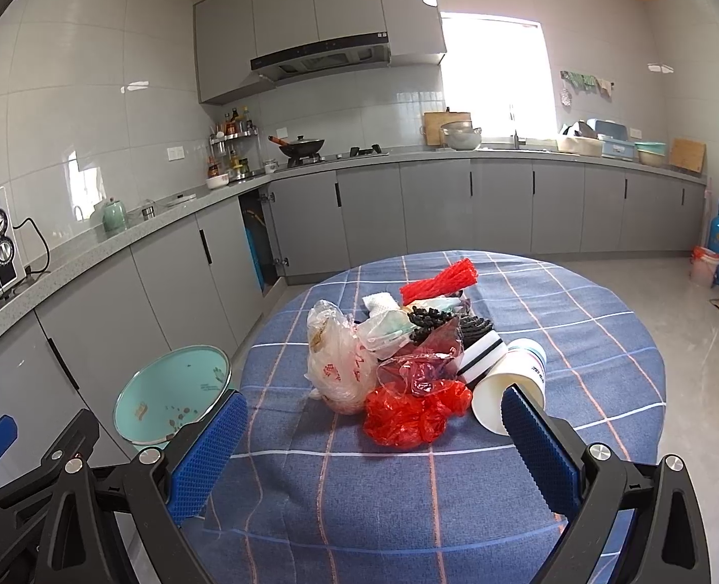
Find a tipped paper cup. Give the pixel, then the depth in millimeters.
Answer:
[489,401], 251 millimeters

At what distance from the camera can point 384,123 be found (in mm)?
2101

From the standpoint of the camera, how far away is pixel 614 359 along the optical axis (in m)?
0.281

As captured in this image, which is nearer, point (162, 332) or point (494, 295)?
point (494, 295)

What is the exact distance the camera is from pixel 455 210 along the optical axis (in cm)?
181.4

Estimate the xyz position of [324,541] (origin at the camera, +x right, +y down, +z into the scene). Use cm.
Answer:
(-3.0, 19.6, 18.8)

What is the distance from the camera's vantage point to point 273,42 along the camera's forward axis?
157.7 cm

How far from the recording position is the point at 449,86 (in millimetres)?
1924

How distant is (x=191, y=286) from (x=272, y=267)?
1.033m

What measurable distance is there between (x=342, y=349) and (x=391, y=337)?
0.048 m

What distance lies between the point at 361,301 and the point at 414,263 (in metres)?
0.169

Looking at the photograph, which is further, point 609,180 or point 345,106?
point 345,106

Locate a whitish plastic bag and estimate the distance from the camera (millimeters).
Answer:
(337, 364), 260 millimeters

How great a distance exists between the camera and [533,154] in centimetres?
158.5

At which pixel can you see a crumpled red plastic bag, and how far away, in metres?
(411, 415), 0.241 metres

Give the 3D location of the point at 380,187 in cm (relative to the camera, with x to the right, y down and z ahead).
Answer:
(11.9, -62.3, 180.1)

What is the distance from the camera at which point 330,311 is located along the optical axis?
0.813 ft

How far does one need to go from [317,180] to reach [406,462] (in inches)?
70.84

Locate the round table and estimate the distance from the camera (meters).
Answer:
[578, 334], 0.344 meters

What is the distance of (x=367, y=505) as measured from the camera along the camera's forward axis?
0.655 ft

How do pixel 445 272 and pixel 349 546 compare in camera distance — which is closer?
pixel 349 546
